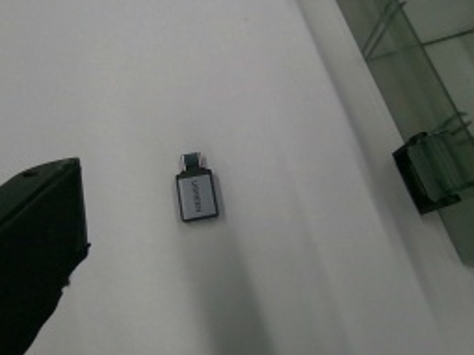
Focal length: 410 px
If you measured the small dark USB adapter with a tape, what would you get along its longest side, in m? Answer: 0.025 m
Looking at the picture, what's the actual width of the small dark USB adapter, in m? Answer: 0.014 m
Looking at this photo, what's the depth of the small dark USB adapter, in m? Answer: 0.158 m
